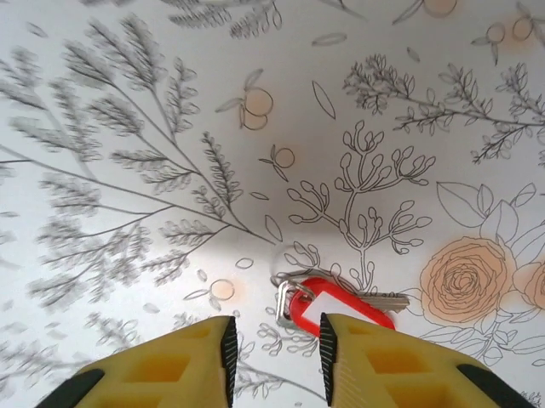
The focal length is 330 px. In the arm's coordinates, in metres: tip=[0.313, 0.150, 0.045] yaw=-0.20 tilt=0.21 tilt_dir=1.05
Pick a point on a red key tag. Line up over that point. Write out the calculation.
Red key tag: at (332, 299)
Spot straight below the gripper: (271, 277)
Offset right in the image ~ 0.023 m
Offset up in the image ~ -0.010 m
Image right, in the arm's axes = (cos(yaw), sin(yaw)) = (cos(-0.20), sin(-0.20)) = (0.980, -0.199)
Image up, in the arm's axes = (-sin(yaw), cos(yaw)) = (0.199, 0.980)
Move = offset right * image right + offset up * image up = 0.023 * (0.980, -0.199) + (-0.010) * (0.199, 0.980) = (0.021, -0.014) m
New position = tip + move = (0.313, 0.150) + (0.021, -0.014) = (0.334, 0.136) m
Length of the move = sqrt(0.021**2 + (-0.014)**2) = 0.025 m
Already lined up (within 0.02 m)? 0.025 >= 0.02, so no
